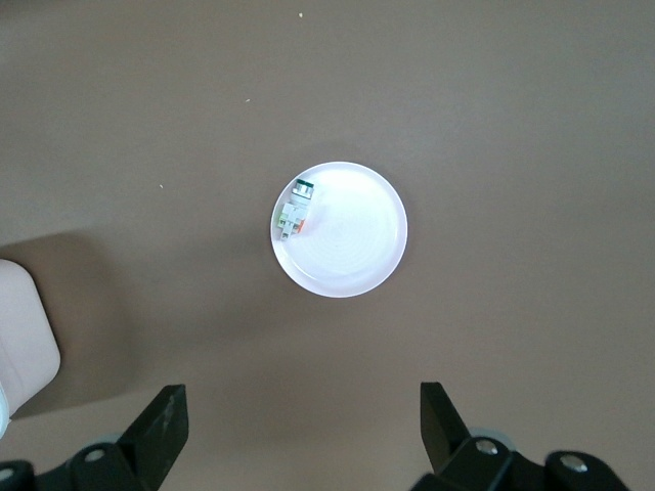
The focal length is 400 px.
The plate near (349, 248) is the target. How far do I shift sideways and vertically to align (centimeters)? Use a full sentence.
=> In the plane normal to the approach direction, the tool must move to align with the plate near (349, 248) by 4.2cm right and 1.3cm up.
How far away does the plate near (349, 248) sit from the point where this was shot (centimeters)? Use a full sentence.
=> From where the picture was taken, the plate near (349, 248) is about 55.5cm away.
